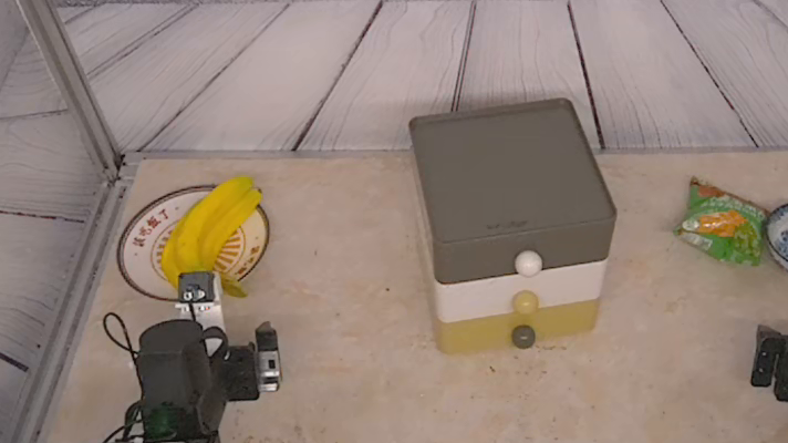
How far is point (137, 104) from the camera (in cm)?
120.6
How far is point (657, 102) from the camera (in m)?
1.207
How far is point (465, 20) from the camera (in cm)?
110.5
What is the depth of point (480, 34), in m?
1.120
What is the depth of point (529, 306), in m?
0.938
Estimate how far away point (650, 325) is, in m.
1.050
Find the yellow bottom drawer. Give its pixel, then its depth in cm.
(526, 329), 99.8 cm
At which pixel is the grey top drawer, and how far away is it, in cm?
(509, 189), 91.1 cm
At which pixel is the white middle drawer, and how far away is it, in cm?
(560, 286), 94.5 cm
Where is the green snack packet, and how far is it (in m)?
(723, 225), 1.083 m
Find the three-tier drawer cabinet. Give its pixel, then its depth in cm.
(516, 203), 89.6 cm
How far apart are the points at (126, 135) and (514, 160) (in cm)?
64.3
